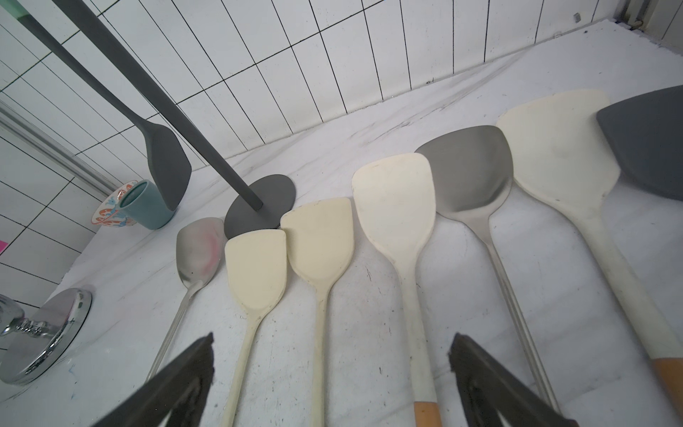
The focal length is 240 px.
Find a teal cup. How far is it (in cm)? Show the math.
Location: (141, 203)
Opposite edges: (128, 190), (166, 222)
Span in pixels = √((166 - 128)² + (222 - 190)²) = 50 px
True span ≈ 10.1 cm
Distance = focal length · true span / span in pixels = 240 · 10.1 / 50 = 48.5 cm
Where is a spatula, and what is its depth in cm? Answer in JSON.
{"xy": [392, 184], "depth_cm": 27.9}
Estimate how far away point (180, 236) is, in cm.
38.6
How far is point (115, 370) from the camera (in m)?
0.329
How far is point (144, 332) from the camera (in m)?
0.349
